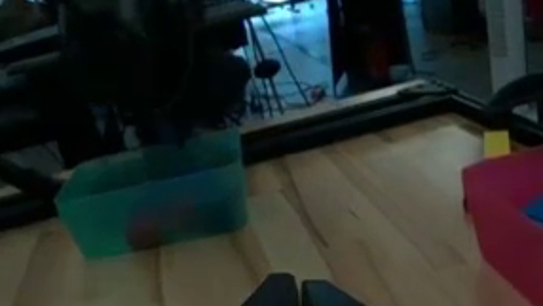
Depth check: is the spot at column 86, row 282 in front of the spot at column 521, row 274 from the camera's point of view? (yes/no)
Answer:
no
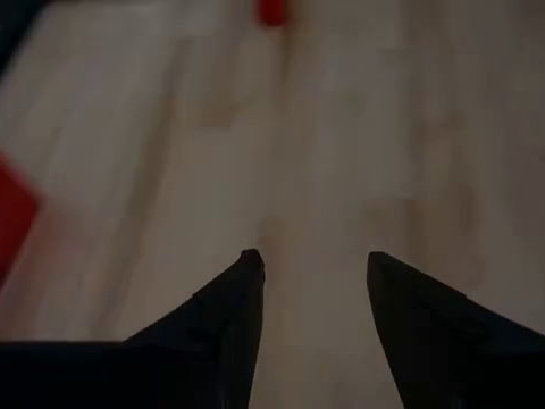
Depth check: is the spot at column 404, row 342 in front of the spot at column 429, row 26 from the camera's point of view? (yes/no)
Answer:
yes
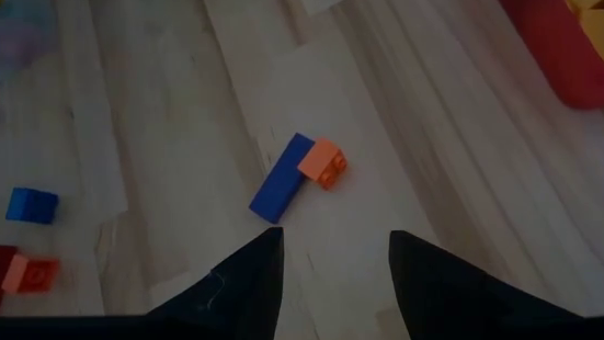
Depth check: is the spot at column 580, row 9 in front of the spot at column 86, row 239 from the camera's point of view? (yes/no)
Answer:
yes
